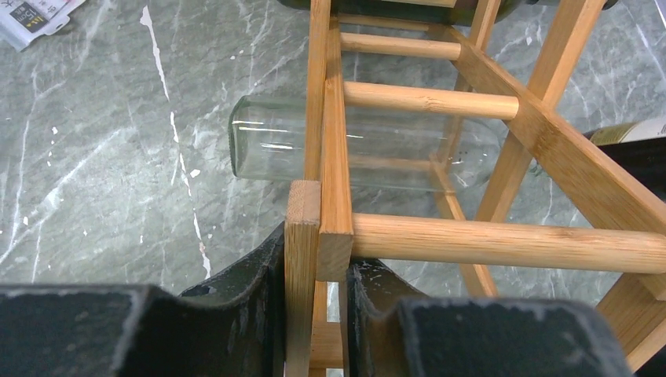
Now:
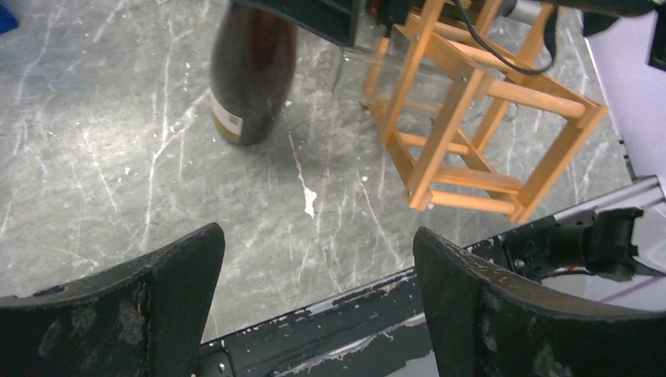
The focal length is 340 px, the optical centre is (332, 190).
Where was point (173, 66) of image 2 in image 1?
[34, 133]
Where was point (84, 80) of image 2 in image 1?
out of view
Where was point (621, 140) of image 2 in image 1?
out of view
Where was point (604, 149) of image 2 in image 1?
out of view
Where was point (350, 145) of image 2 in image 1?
hidden
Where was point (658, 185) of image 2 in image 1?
out of view
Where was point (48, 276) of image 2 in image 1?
out of view
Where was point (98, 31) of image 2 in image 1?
out of view
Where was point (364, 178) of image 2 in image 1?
hidden
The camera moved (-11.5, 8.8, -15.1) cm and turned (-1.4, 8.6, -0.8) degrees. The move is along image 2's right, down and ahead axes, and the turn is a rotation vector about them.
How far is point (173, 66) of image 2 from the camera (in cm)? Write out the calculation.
Match in image 1: (34, 133)
Lens distortion: small
Without the rotation = (34, 133) rotated by (1.4, -8.6, 0.8) degrees = (-72, 109)
Disparity in x = -72 - 173 = -245 px
Pixels from centre = -72 - 332 = -404 px
Depth = (focal length * move right - pixels from centre * move ahead) / disparity = (340 * (-11.5) - (-404) * (-15.1)) / (-245) = (-3910 - 6100.4) / (-245) = -10010.4 / (-245) = 40.9 cm
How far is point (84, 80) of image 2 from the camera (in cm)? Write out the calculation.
Match in image 1: out of view, so can't triangulate
Depth by eye ≈ 37.6 cm
